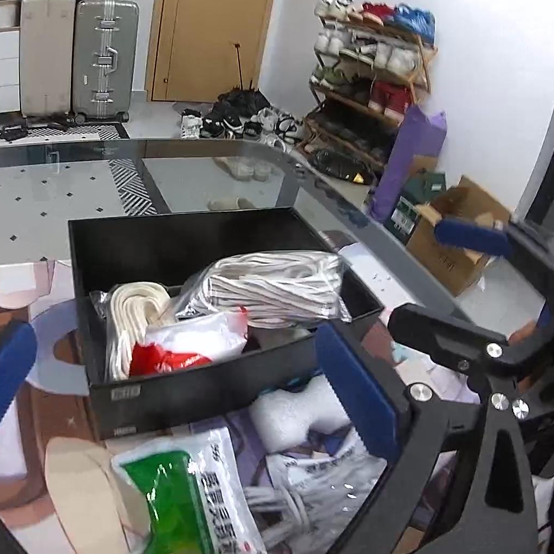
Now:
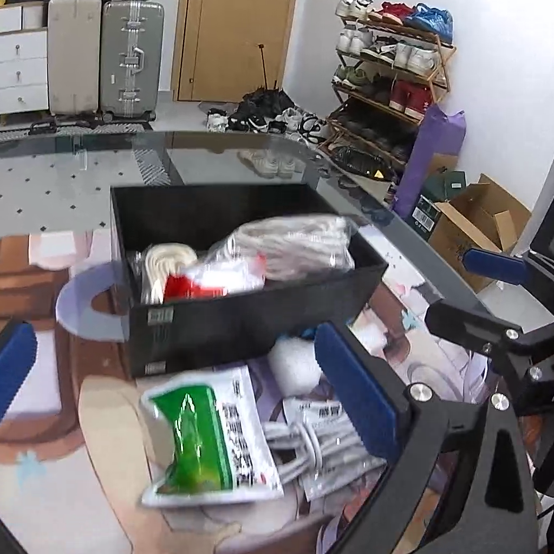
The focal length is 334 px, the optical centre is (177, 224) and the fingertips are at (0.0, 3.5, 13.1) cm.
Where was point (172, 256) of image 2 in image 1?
[141, 295]
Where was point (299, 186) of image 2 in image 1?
[282, 211]
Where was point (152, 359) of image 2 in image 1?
[122, 423]
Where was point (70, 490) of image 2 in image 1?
out of view
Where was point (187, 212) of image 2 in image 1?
[157, 244]
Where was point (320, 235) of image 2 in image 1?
[309, 278]
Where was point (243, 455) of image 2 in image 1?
[225, 524]
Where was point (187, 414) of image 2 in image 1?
[162, 483]
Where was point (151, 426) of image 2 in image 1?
[124, 492]
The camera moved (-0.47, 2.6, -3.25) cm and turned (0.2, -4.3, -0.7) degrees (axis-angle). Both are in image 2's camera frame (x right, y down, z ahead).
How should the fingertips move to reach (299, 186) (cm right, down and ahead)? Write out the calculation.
In image 1: (282, 211)
Lens distortion: too large to triangulate
Depth by eye: about 28.5 cm
Right of the camera: about 11.0 cm
Down from the camera: about -3.5 cm
From the fingertips = (right, down, depth) - fingertips = (11.0, -3.5, 28.5) - (0.0, 3.5, 13.1) = (11.0, -7.0, 15.4) cm
Is that point where the fingertips would close? no
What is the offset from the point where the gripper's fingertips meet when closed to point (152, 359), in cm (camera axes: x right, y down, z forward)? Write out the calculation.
In image 1: (122, 423)
Lens distortion: too large to triangulate
Depth by eye: about 18.5 cm
Right of the camera: about -1.4 cm
Down from the camera: about 8.0 cm
From the fingertips = (right, down, depth) - fingertips = (-1.4, 8.0, 18.5) - (0.0, 3.5, 13.1) = (-1.4, 4.5, 5.4) cm
Is that point where the fingertips would close? no
